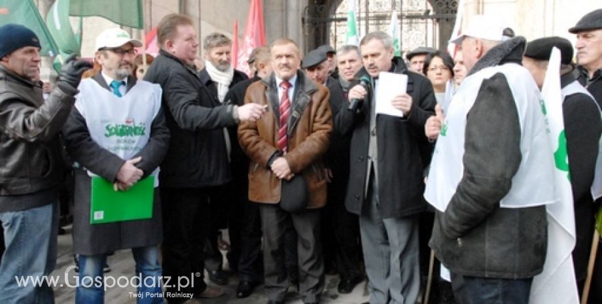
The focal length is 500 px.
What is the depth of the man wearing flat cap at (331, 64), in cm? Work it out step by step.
Edges: (322, 45), (337, 78)
Physical span ≈ 40.0 cm
Span in pixels = √((337 − 322)² + (78 − 45)²) = 36 px
Distance = focal length × physical span ÷ span in pixels = 500 × 40.0 ÷ 36 = 555.6 cm
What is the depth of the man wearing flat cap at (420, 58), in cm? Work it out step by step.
Edges: (427, 46), (413, 71)
Physical span ≈ 29.6 cm
Span in pixels = √((427 − 413)² + (71 − 46)²) = 29 px
Distance = focal length × physical span ÷ span in pixels = 500 × 29.6 ÷ 29 = 510.3 cm
